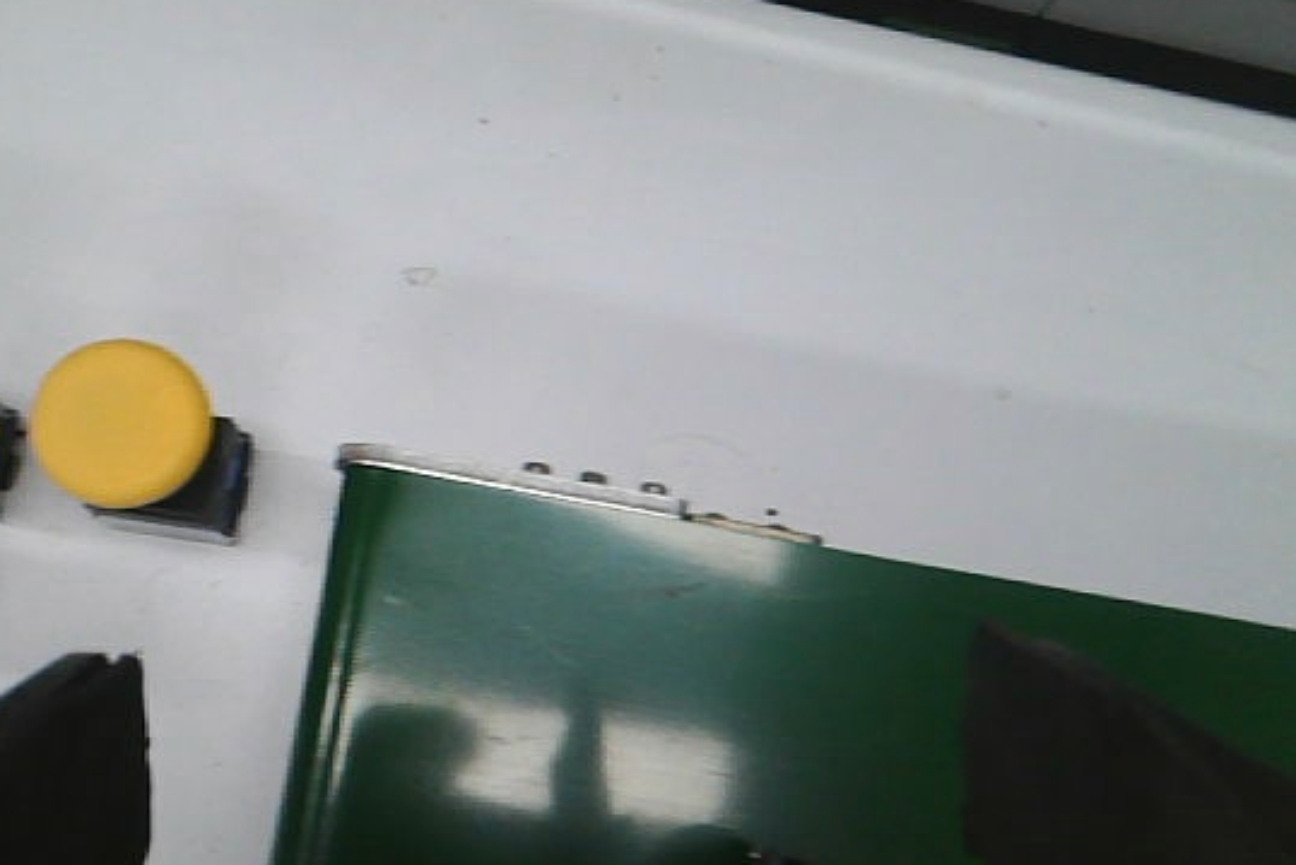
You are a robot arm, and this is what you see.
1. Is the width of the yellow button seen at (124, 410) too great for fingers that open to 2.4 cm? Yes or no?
Yes
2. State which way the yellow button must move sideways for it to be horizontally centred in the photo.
Right
